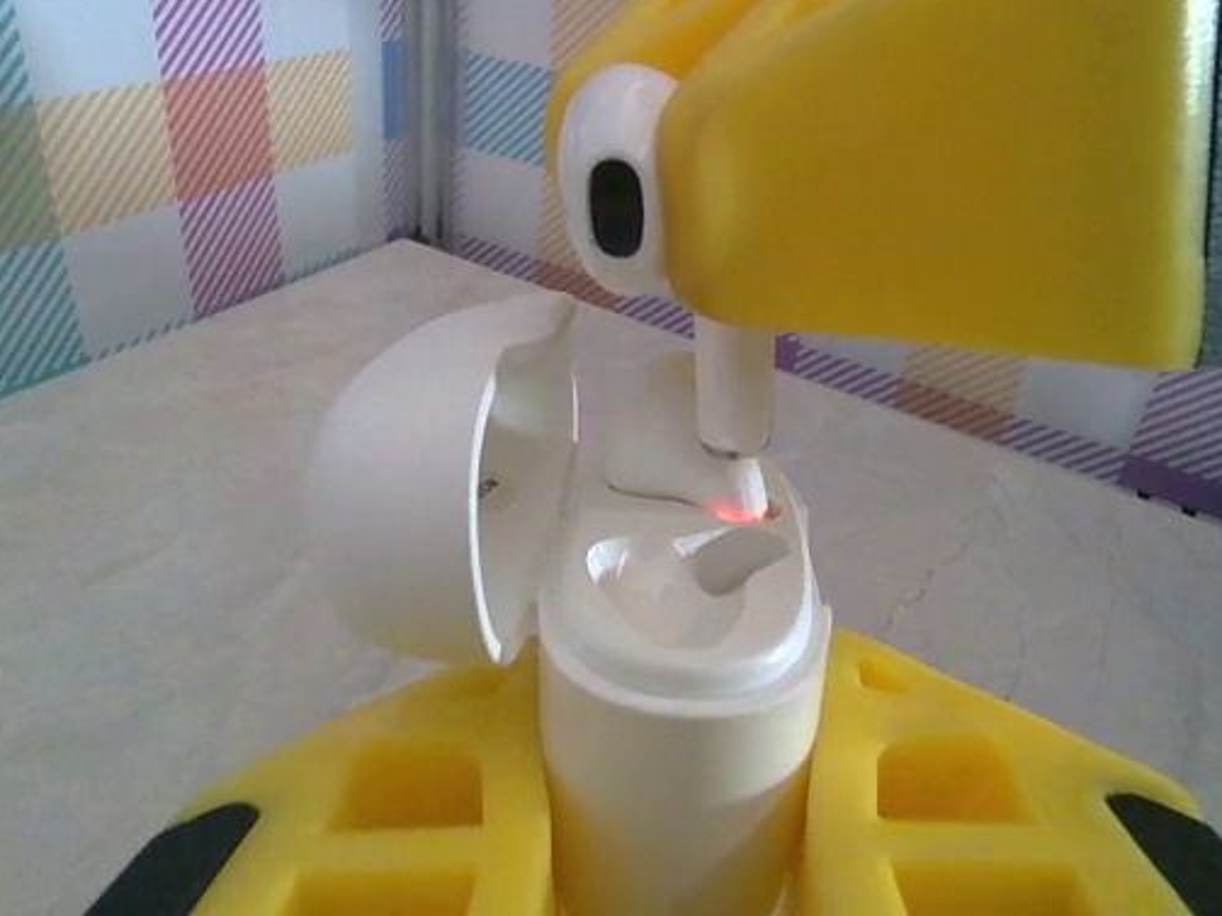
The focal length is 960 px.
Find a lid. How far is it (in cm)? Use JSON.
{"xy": [443, 460], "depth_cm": 6.5}
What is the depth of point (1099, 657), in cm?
49.1
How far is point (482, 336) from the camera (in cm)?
7.6
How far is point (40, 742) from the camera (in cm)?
37.8
